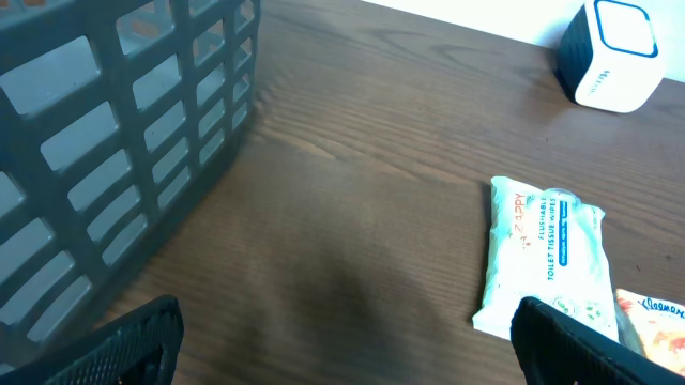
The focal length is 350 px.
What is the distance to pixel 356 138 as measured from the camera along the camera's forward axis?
31.7cm

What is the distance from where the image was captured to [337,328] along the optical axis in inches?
8.10

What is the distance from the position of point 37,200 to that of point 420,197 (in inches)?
9.27

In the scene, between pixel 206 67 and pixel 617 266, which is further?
pixel 617 266

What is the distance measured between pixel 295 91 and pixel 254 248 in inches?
7.14

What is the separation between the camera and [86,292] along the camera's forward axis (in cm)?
15.3

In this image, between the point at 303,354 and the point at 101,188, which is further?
the point at 303,354

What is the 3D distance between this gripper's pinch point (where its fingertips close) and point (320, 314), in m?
0.121

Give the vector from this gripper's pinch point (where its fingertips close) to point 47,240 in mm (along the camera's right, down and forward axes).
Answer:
(-103, -17, 24)

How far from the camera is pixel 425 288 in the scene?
0.761 ft

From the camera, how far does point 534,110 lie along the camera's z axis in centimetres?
39.8

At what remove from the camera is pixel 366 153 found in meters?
0.306

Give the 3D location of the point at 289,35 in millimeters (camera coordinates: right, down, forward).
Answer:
(-67, -189, 415)

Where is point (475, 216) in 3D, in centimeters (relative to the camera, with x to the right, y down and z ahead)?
(10.5, 1.9, 28.0)

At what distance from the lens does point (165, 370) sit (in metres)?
0.092

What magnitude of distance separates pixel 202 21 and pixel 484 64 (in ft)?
1.307

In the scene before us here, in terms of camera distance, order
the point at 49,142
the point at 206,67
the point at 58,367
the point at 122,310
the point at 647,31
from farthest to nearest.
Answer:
the point at 647,31 → the point at 122,310 → the point at 206,67 → the point at 49,142 → the point at 58,367

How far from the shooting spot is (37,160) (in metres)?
0.100

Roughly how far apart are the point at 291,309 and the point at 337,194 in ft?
0.319

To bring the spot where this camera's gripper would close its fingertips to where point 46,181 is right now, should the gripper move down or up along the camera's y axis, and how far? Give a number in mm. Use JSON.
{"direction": "up", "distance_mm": 37}

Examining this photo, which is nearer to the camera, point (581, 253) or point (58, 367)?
point (58, 367)

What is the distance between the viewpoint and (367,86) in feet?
1.225

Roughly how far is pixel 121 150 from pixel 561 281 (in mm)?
250

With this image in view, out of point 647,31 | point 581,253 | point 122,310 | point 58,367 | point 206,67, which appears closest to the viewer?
point 58,367

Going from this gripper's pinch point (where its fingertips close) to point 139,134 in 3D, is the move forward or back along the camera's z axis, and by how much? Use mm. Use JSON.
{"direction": "forward", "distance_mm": 44}

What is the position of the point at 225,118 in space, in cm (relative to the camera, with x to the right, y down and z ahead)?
(-7.5, -4.7, 21.7)

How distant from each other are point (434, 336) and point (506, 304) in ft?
0.159
